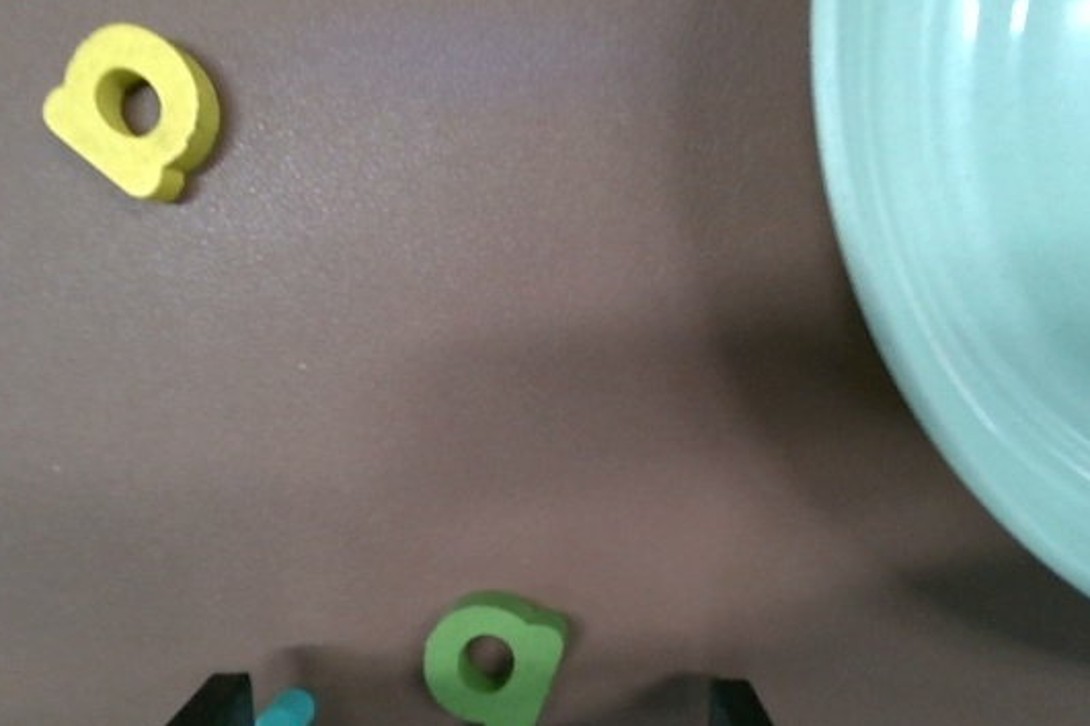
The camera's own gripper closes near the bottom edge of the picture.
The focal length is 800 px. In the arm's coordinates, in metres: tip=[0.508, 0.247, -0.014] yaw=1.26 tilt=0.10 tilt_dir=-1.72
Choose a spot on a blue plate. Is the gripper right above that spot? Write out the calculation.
Blue plate: pixel (1002, 58)
Going straight down, the gripper lands at: (488, 700)
Offset right in the picture ~ 0.087 m
Offset up in the picture ~ 0.119 m
Picture right, in the arm's axes = (cos(yaw), sin(yaw)) = (cos(1.26), sin(1.26)) = (0.306, 0.952)
Picture up, in the arm's axes = (-sin(yaw), cos(yaw)) = (-0.952, 0.306)
Move = offset right * picture right + offset up * picture up = 0.087 * (0.306, 0.952) + 0.119 * (-0.952, 0.306) = (-0.087, 0.119) m
Target = tip + move = (0.508, 0.247) + (-0.087, 0.119) = (0.421, 0.366) m
Distance to move = sqrt((-0.087)**2 + 0.119**2) = 0.147 m
Lined up (within 0.02 m)? 0.147 >= 0.02, so no
